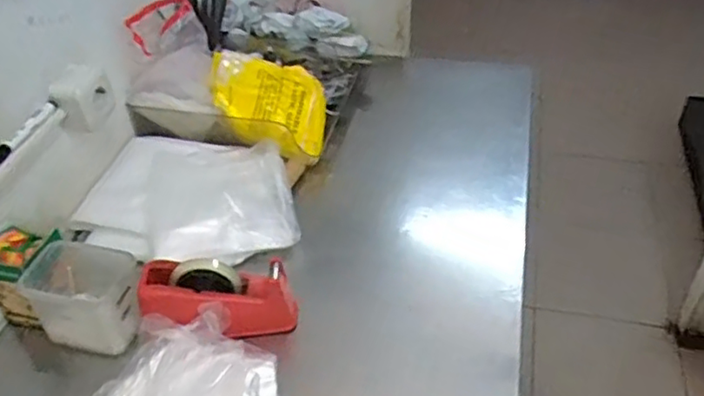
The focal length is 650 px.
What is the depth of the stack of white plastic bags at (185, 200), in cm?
102.9
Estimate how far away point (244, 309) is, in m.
0.799
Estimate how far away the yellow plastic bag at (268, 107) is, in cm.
112.8
